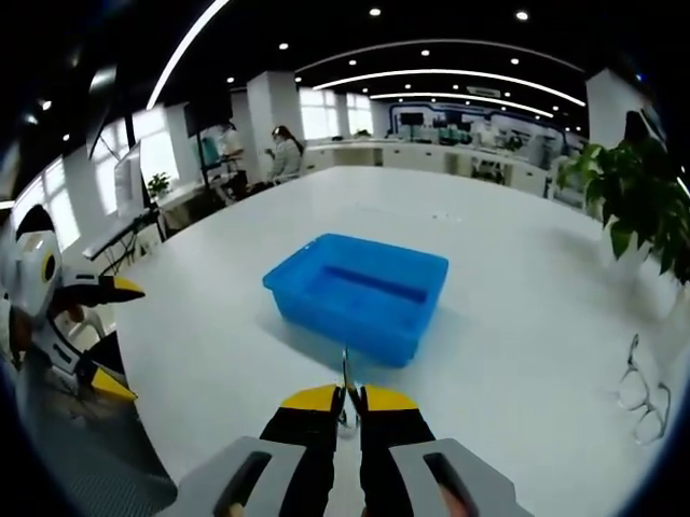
Input: Checking: how far is the spot at column 203, row 392 from my camera right now?
A. 1.9 cm B. 8.3 cm C. 3.9 cm D. 17.3 cm
Output: D. 17.3 cm
Input: between the tub located at column 356, row 294 and the spot at column 466, row 259 which is further from camera
A. the tub located at column 356, row 294 B. the spot at column 466, row 259
Output: B. the spot at column 466, row 259
Input: Is the spot at column 251, row 226 at a shallower depth than the spot at column 299, row 354?
A. No B. Yes
Output: A. No
Input: Of the spot at column 403, row 151 and the spot at column 504, row 347, which sits deeper in the scene?
A. the spot at column 403, row 151 B. the spot at column 504, row 347
Output: A. the spot at column 403, row 151
Input: Find the depth of the spot at column 183, row 155.
A. 294.7 cm B. 135.9 cm
Output: A. 294.7 cm
